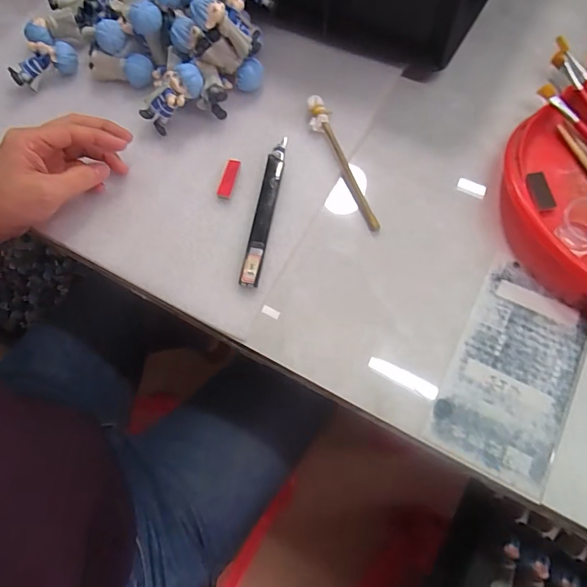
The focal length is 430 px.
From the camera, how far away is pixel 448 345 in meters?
0.311

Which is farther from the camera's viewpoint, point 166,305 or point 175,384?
point 175,384

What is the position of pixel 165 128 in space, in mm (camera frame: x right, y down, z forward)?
(-118, -152, 392)

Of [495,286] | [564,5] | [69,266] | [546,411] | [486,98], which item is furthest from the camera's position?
[69,266]

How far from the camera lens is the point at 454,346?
0.311 m

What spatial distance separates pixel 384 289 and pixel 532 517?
28.9 cm

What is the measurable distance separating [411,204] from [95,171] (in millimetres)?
264

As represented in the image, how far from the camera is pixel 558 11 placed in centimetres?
44.1

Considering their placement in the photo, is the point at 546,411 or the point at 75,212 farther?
the point at 75,212

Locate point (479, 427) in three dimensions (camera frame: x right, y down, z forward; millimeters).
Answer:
(124, 89, 291)

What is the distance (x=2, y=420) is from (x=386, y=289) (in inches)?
11.28

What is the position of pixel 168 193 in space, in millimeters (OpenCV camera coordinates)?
(-109, -87, 373)

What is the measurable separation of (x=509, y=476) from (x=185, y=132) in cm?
37.7

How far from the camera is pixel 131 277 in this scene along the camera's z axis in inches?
13.40

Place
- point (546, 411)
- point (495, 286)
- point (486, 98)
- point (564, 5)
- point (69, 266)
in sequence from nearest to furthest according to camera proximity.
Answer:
point (546, 411), point (495, 286), point (486, 98), point (564, 5), point (69, 266)

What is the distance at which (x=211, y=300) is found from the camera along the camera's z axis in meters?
0.326

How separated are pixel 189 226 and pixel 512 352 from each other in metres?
0.268

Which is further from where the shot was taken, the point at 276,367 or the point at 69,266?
the point at 69,266

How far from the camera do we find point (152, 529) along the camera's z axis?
1.409 feet

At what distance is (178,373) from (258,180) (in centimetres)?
78.4

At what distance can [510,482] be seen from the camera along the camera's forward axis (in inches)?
10.94

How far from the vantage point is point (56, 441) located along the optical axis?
12.11 inches

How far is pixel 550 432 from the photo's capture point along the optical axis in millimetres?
287
